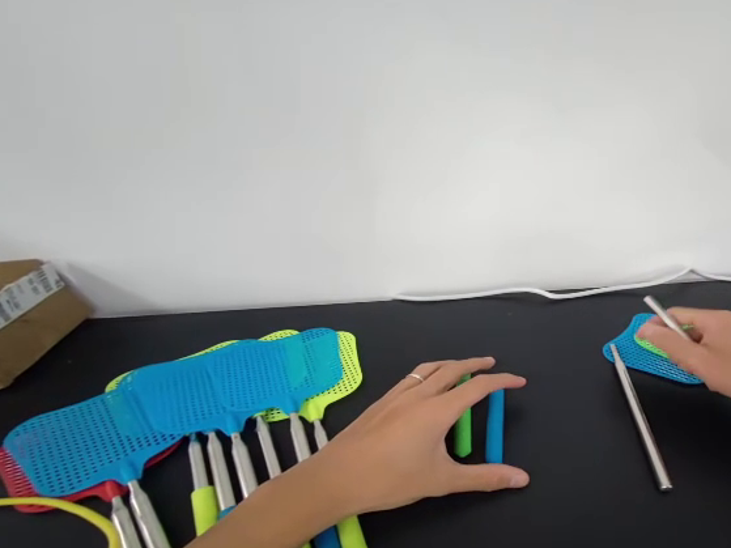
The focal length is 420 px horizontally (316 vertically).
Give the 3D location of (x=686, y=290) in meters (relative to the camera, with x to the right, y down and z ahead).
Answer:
(0.398, 0.027, 0.432)

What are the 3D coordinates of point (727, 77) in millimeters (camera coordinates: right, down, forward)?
(357, -270, 339)

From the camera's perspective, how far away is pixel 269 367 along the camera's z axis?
415 millimetres

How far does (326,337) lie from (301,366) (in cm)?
4.7

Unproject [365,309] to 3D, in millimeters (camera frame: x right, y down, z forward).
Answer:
(4, 56, 519)

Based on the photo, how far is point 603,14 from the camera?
1.237ft

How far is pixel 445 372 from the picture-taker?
31.4 centimetres

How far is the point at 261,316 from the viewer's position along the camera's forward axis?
0.55 metres

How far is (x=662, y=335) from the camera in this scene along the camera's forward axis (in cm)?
27.1

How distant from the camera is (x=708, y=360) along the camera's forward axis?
8.98 inches

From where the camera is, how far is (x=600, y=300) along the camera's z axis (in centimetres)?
43.4

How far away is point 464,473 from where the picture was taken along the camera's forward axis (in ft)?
0.82

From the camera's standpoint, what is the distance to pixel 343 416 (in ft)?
1.17
